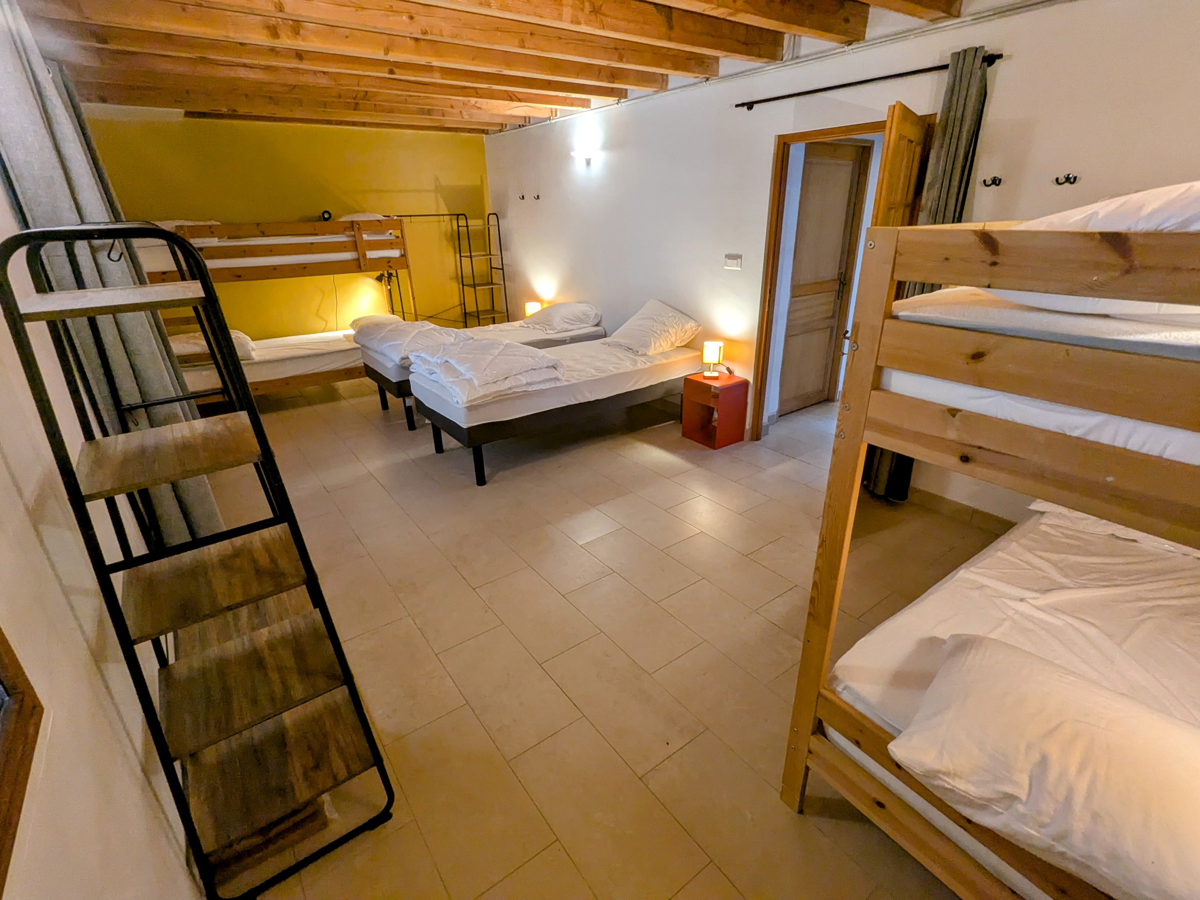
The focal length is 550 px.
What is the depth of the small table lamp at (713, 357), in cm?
401.0
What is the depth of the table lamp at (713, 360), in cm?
401.0
